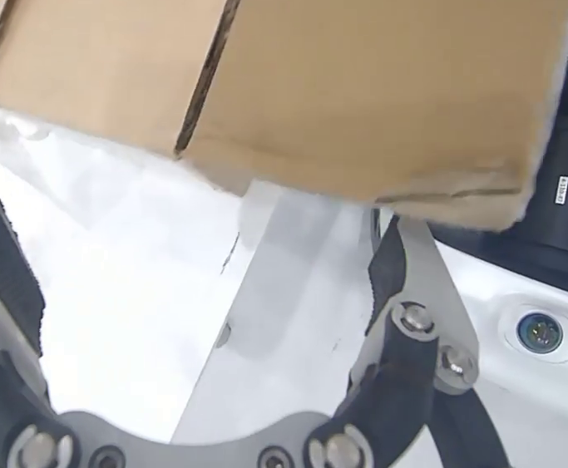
the point at (540,280) observed depth: 59.8 centimetres.
the point at (284,53) compared to the point at (141,169), nearer: The point at (284,53).
depth at the point at (106,154): 33.2 centimetres.
which farther the point at (280,194) or the point at (486,346): The point at (486,346).
sensor-to-point at (555,240) distance: 65.3 centimetres.
Euclidean the point at (486,346)–the point at (555,240): 20.3 centimetres.
distance from the point at (141,169) to the point at (106,154): 3.8 centimetres.
